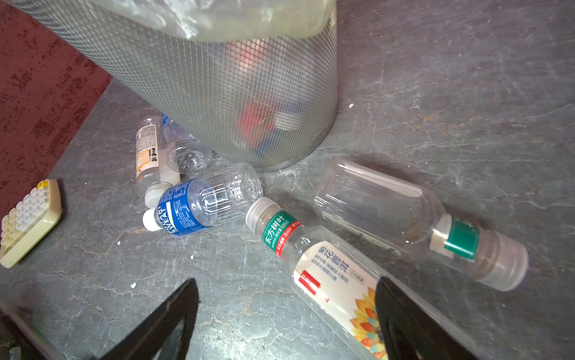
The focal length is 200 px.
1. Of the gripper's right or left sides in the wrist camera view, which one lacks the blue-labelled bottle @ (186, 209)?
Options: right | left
right
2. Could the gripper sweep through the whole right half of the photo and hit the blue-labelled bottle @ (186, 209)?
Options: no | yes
no
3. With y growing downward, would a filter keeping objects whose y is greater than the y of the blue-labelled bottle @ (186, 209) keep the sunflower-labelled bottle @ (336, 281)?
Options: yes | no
yes
